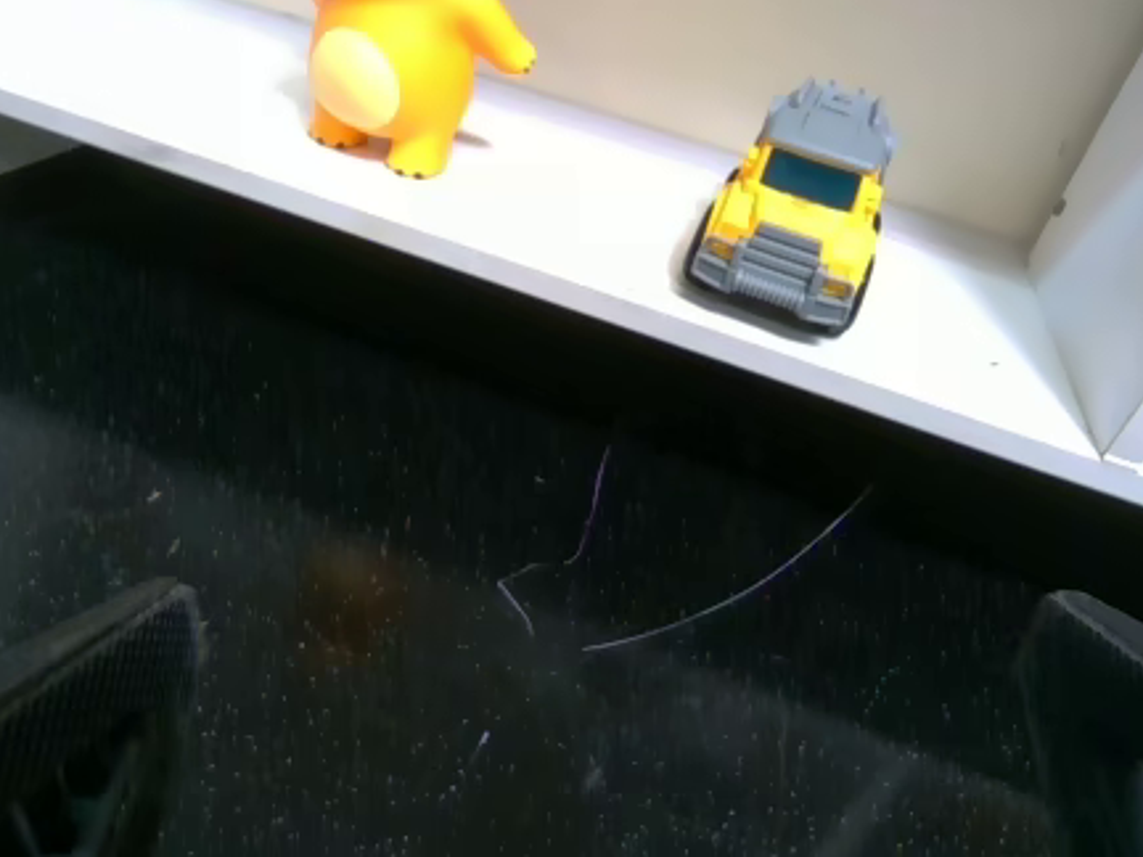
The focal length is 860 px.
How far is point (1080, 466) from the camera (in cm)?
28.3
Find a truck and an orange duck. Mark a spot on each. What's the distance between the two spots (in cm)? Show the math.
Truck: pixel (797, 199), depth ≈ 29.6 cm
Orange duck: pixel (395, 40), depth ≈ 31.6 cm
Difference in the image plane ≈ 15.6 cm
Depth difference = 31.6 - 29.6 = 2.0 cm
Distance = √(difference in the image plane² + depth difference²) = √(15.6² + 2.0²) = 15.7 cm
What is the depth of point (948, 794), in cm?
27.3
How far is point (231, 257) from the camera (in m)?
0.447
